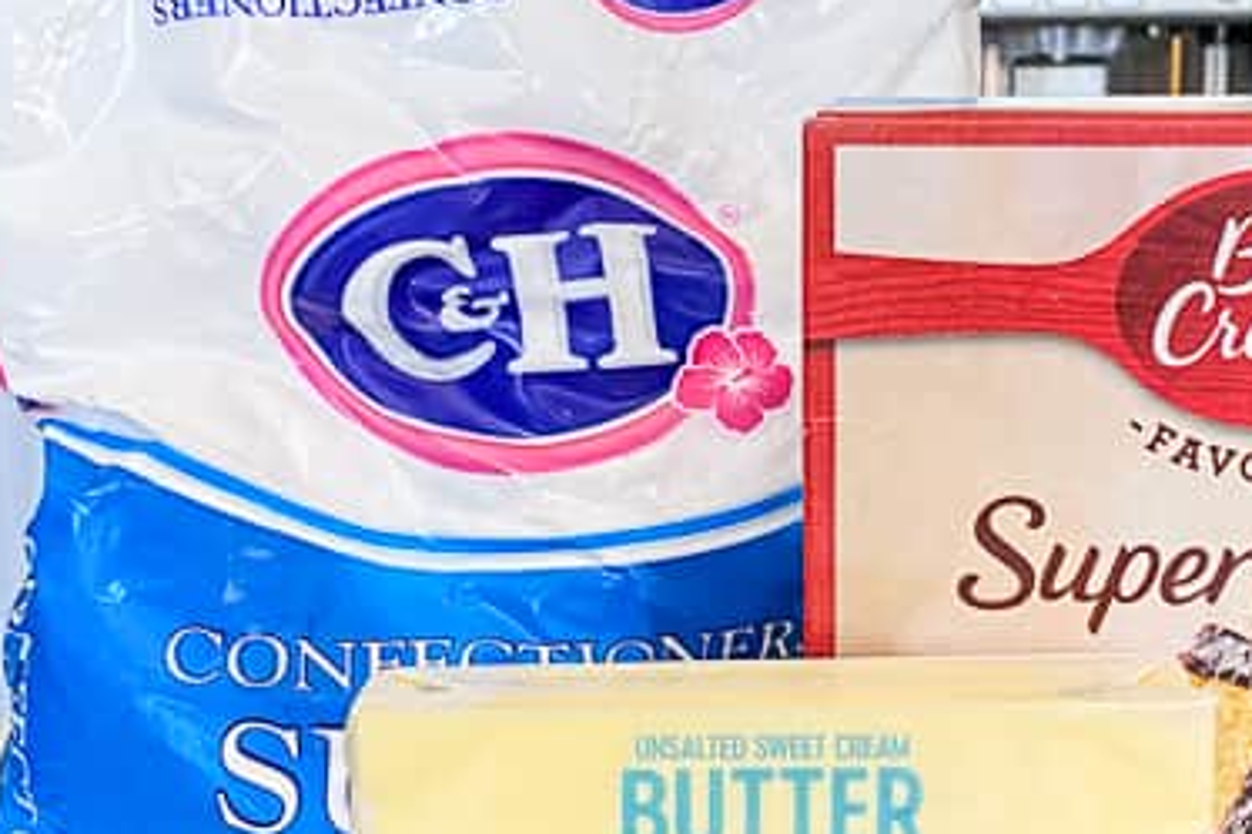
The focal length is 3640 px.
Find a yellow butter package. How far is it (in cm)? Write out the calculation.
Position in the image: (778, 798)
Endpoints: (356, 805), (1206, 785)
Size in the image = sqrt((1206 - 356)^2 + (805 - 785)^2) = 850 px
Physical size ≈ 11.9 cm
Distance from the camera = focal length * physical size / size in the image = 3640 * 11.9 / 850 = 51.0 cm
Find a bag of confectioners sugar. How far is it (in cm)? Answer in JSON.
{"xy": [373, 386], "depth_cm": 58.7}
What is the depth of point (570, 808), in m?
0.505
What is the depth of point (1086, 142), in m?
0.525
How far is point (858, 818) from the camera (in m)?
0.510
